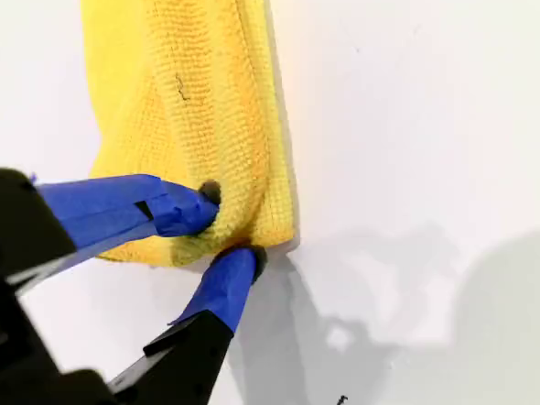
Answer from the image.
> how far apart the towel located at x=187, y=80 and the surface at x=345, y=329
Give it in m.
0.107 meters
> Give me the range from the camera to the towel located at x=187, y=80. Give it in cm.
14.3 centimeters
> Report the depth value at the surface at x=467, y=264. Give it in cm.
13.0 centimeters
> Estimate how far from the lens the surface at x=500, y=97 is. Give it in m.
0.120 meters
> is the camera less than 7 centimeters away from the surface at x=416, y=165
no
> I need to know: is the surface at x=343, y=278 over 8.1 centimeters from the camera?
yes
